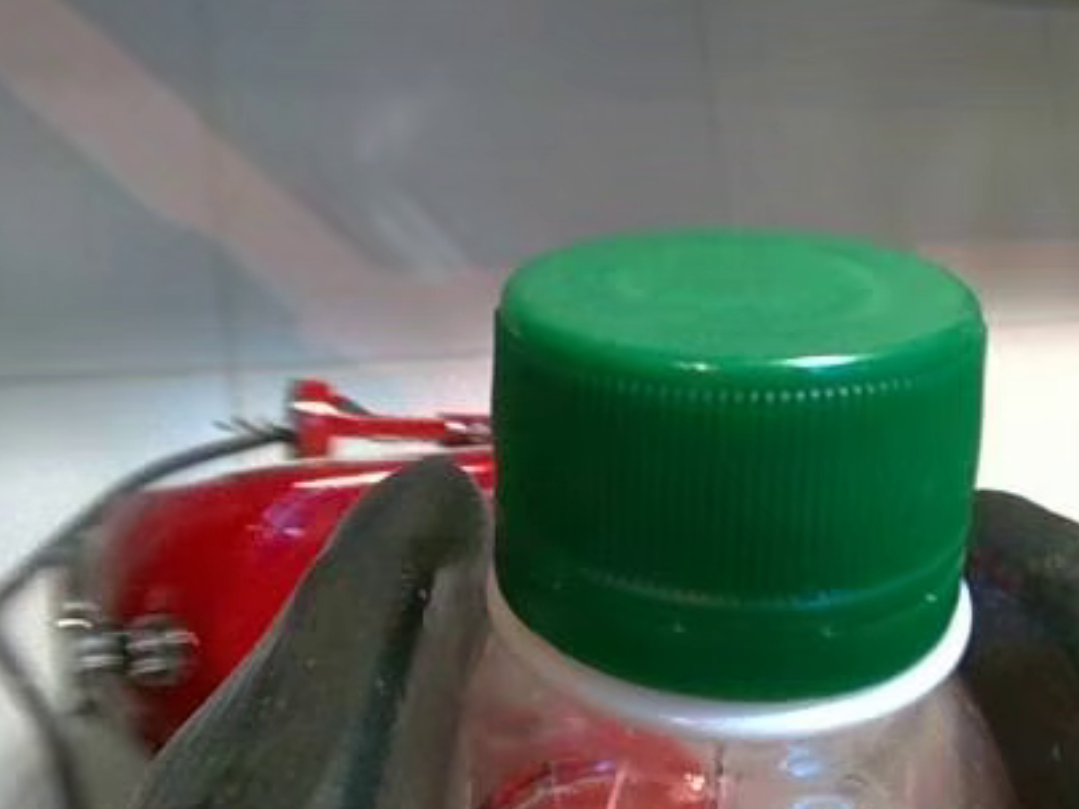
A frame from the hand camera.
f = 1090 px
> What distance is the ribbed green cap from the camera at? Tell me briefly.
Somewhere near 0.059 meters.
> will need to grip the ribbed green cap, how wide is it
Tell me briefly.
About 0.030 meters.
